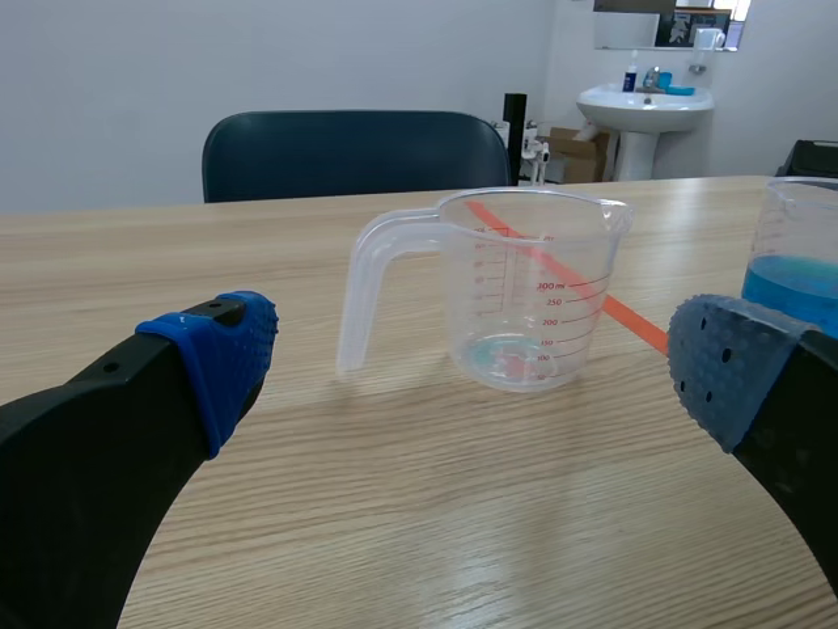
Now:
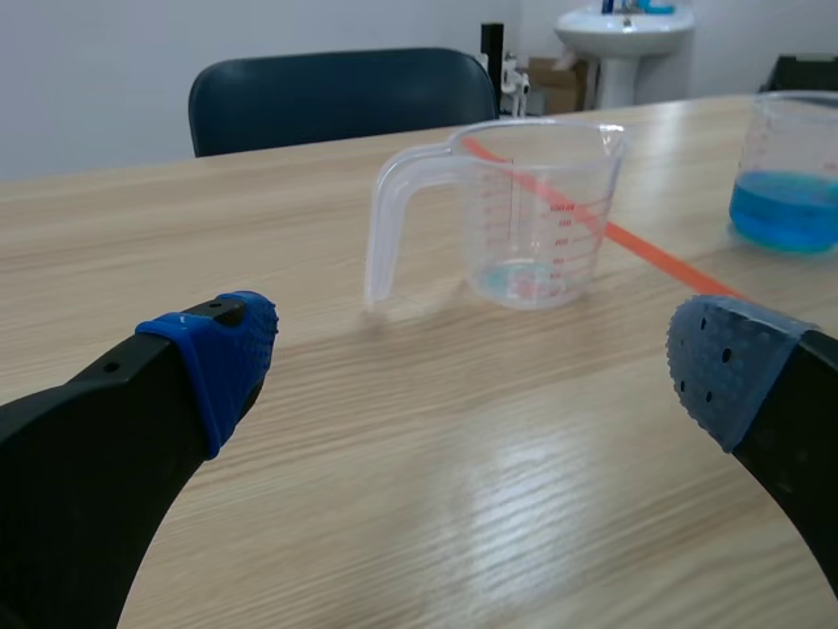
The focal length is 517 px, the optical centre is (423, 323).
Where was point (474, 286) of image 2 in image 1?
[458, 360]
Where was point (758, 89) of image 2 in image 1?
[776, 172]
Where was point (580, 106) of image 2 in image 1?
[599, 177]
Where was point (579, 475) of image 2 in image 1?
[549, 604]
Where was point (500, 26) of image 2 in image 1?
[523, 97]
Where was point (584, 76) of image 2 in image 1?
[604, 148]
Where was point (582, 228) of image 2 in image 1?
[577, 305]
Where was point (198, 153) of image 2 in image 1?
[207, 199]
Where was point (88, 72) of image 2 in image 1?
[125, 117]
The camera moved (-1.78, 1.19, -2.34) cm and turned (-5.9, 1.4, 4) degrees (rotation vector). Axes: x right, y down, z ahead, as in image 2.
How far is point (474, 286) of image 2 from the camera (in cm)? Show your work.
In image 1: (458, 360)
Lens distortion: small
Without the rotation = (458, 360) rotated by (5.9, -1.4, -4) degrees = (446, 305)
Parallax in x = 446 - 474 = -28 px
Pixels from centre = 446 - 423 = 23 px
Depth = (focal length * move right - pixels from centre * move ahead) / parallax = (517 * (-1.78) - 23 * (-2.34)) / (-28) = (-920.26 - (-53.82)) / (-28) = -866.44 / (-28) = 30.9 cm
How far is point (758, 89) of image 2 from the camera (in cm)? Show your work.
In image 1: (776, 172)
Lens distortion: small
Without the rotation = (776, 172) rotated by (5.9, -1.4, -4) degrees = (757, 90)
Parallax in x = 757 - 758 = -1 px, too small to triangulate
Estimated depth ≈ 232.6 cm
